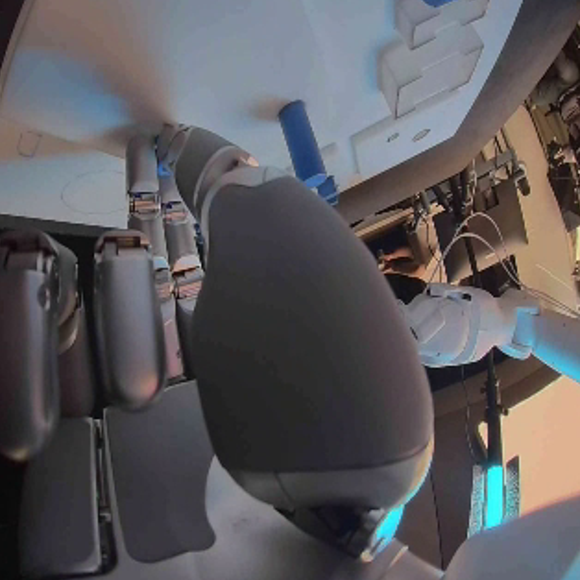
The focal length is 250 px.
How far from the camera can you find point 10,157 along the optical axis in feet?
0.24

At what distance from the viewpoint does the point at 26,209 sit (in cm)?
11.6

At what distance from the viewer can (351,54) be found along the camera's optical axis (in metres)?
0.12

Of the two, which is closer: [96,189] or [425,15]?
[425,15]

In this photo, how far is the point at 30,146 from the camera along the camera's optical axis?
0.07 m

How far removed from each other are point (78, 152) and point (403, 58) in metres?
0.20

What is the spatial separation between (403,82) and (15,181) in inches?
10.11

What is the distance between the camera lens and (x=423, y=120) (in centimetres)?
21.2

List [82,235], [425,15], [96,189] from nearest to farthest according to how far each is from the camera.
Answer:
[425,15], [96,189], [82,235]

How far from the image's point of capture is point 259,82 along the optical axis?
10.1 cm

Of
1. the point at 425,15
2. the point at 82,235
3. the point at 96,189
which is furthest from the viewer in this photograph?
the point at 82,235

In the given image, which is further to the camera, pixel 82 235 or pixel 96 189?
pixel 82 235

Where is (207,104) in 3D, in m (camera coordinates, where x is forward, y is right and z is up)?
(0.101, -0.038, 0.072)

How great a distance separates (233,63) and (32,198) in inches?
6.69

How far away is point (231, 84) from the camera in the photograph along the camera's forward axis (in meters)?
0.10

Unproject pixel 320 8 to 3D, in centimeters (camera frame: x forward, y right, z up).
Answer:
(8.2, 2.0, 9.7)

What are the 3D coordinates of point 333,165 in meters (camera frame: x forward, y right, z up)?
(0.245, 0.048, 0.100)

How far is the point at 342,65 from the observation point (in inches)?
4.78

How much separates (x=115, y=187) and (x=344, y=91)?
0.18 m

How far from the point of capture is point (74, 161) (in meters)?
0.10

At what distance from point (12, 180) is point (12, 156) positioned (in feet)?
0.08

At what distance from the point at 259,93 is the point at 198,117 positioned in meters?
0.03
